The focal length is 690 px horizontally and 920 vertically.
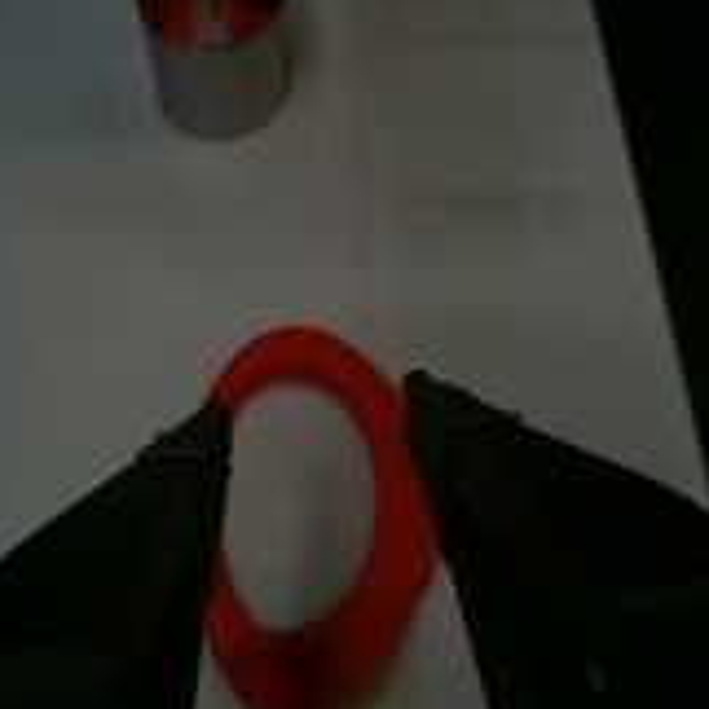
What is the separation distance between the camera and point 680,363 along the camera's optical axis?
0.22 meters

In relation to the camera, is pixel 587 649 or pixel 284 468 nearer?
pixel 587 649

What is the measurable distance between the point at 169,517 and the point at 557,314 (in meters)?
0.17

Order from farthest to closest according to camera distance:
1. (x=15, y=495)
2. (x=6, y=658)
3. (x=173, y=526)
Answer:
(x=15, y=495) → (x=173, y=526) → (x=6, y=658)

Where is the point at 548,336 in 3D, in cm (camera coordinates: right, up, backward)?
(6.2, 0.4, -22.6)

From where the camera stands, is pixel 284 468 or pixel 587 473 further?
pixel 284 468

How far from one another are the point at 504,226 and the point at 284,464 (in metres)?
0.10

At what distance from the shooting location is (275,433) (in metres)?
0.21

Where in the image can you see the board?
[407, 253]

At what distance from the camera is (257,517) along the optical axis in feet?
0.67

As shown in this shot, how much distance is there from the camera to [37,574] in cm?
8.1

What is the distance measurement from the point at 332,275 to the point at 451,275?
0.04 metres

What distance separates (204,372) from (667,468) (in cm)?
14.1

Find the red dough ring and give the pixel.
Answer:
(306,680)

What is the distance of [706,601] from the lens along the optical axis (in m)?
0.08

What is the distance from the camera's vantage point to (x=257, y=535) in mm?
201

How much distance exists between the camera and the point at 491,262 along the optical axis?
23.7cm

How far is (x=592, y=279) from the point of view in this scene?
235 mm

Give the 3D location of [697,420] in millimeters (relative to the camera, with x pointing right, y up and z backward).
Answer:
(104, -15, -217)
